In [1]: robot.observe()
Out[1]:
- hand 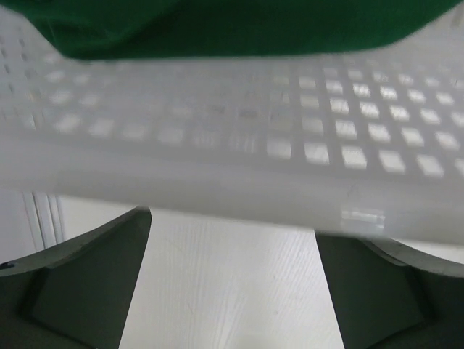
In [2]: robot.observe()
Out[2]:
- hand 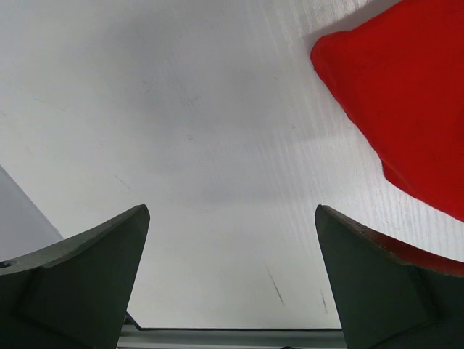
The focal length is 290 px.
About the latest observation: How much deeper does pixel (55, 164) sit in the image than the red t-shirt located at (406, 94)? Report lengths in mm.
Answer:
99 millimeters
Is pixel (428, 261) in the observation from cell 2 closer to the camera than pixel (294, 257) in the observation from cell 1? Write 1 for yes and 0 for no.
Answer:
1
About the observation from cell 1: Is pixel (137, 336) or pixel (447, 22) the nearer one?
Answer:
Pixel (447, 22)
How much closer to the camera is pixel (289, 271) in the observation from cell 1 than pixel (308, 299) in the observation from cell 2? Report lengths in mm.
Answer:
44 millimeters
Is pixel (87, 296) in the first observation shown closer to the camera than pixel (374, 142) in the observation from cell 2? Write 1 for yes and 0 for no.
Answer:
1
